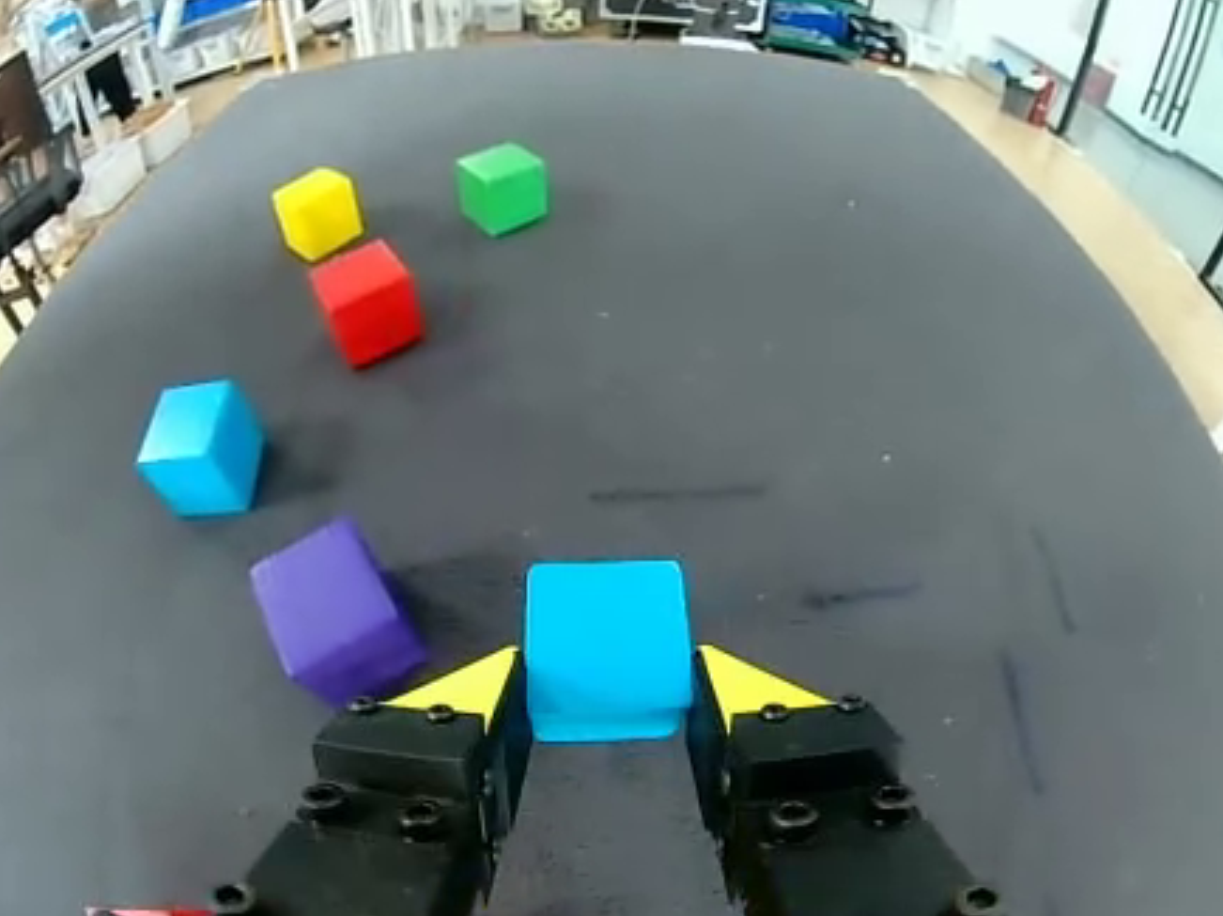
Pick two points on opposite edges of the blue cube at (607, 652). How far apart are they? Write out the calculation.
Physical size ~ 3.1 cm
Endpoints: (522, 652), (691, 652)
Apparent size = 691 - 522 = 169 px
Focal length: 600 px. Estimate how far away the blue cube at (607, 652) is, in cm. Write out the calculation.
Distance = focal length * physical size / apparent size = 600 * 3.1 / 169 = 11.0 cm
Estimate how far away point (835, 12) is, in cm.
306.5
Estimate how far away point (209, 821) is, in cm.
10.1
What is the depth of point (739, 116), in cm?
36.2
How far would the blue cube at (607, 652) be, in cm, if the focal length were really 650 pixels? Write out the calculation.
Distance = focal length * physical size / apparent size = 650 * 3.1 / 169 = 11.9 cm
